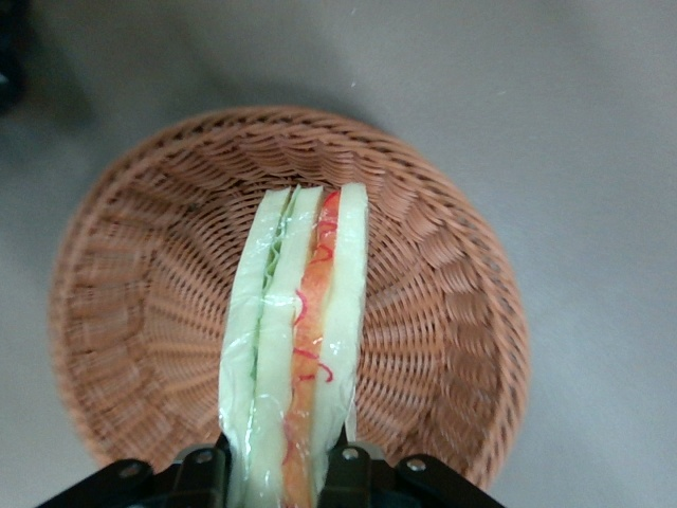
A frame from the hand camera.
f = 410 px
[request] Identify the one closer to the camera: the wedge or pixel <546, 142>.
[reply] The wedge.
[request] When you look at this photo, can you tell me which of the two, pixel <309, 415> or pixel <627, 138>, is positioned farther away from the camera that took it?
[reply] Pixel <627, 138>.
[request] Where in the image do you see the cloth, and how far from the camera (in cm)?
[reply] Cloth not found.
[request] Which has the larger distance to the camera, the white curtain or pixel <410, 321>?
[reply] Not in frame.
